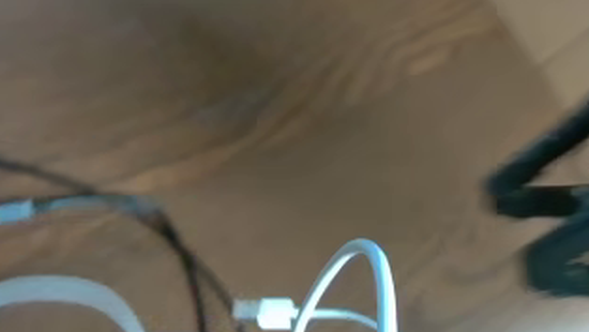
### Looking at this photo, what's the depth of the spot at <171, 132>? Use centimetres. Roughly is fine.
48 centimetres

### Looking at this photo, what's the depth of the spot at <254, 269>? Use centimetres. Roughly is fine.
46 centimetres

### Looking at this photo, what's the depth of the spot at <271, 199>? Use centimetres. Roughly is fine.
50 centimetres

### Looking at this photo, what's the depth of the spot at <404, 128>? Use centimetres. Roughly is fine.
63 centimetres

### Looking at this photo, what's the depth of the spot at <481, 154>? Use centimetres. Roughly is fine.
68 centimetres

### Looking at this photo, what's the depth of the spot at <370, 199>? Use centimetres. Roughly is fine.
55 centimetres

